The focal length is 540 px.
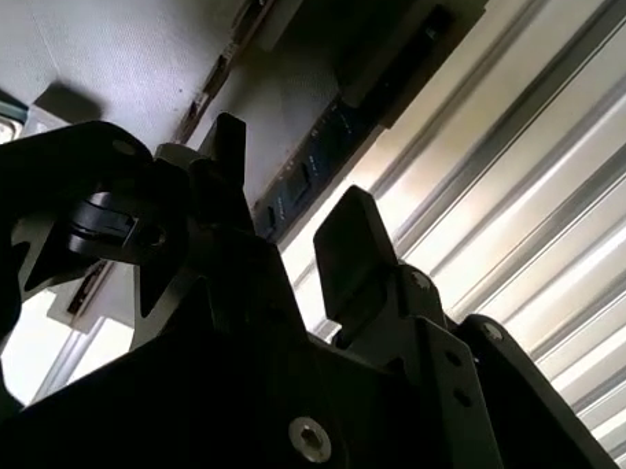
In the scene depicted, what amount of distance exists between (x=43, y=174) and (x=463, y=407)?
7.5 cm

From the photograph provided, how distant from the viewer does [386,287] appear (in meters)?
0.118

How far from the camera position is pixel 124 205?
0.096 metres

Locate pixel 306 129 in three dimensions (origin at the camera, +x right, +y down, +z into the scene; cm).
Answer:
(-0.2, -3.1, 16.1)

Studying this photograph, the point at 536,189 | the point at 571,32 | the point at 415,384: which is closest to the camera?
the point at 415,384

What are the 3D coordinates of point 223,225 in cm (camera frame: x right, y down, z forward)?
(-1.7, -0.2, 10.2)

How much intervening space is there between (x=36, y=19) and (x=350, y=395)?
0.418 ft

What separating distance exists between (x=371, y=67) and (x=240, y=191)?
0.142ft

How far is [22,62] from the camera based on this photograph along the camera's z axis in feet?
0.470

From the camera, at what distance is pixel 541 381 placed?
10.5 cm

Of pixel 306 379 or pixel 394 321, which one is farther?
pixel 394 321

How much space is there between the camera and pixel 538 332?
0.222m

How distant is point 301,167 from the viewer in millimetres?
156

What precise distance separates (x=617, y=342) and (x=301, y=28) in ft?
0.580

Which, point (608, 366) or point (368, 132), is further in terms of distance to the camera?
point (608, 366)

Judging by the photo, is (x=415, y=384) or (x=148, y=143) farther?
(x=148, y=143)

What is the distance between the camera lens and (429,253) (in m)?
0.196

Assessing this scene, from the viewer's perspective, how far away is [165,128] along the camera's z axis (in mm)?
158

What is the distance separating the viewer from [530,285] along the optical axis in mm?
207

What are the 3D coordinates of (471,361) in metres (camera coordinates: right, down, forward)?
(0.027, 0.021, 0.096)

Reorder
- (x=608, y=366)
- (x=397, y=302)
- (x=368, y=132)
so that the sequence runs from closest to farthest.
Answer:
(x=397, y=302), (x=368, y=132), (x=608, y=366)

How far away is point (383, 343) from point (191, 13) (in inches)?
3.83
